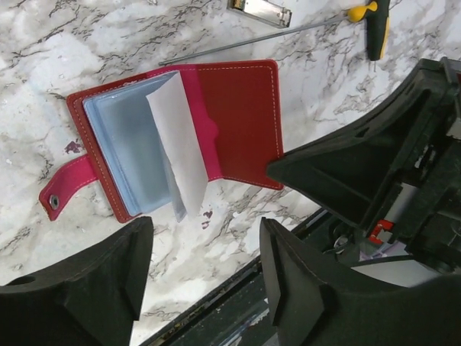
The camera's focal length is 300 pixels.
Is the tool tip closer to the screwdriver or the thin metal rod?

the thin metal rod

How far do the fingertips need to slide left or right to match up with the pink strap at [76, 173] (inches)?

3.7 in left

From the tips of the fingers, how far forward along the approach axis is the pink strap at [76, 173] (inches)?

2.4 in

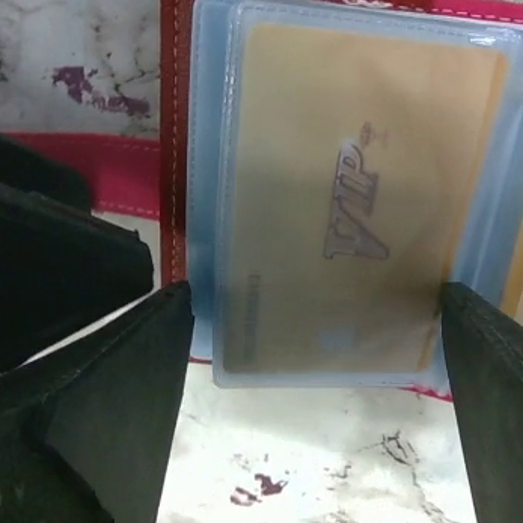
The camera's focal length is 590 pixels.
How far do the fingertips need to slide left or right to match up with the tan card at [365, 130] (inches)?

0.5 in right

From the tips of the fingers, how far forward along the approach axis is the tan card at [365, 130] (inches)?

0.6 in

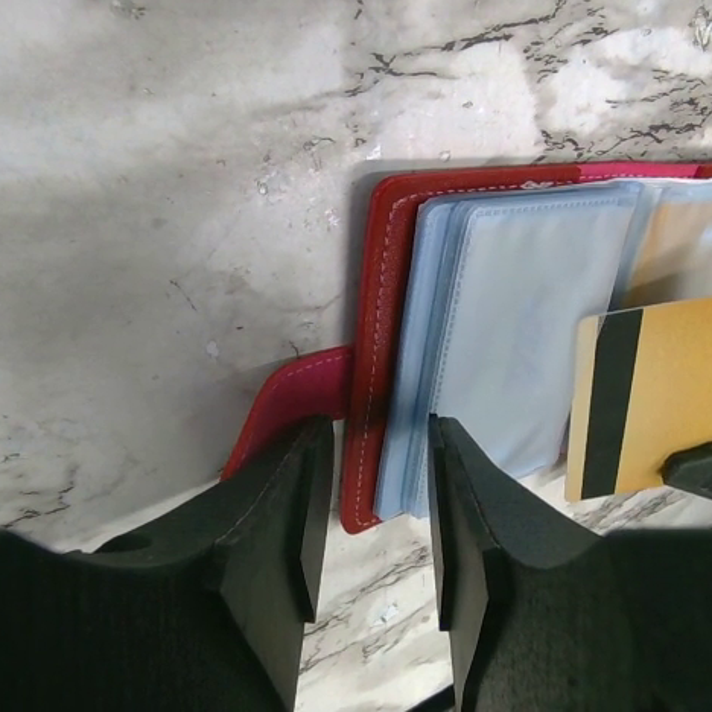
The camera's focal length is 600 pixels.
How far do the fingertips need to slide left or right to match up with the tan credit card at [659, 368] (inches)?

3.3 in right

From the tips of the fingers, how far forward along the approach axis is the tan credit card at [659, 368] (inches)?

1.3 in

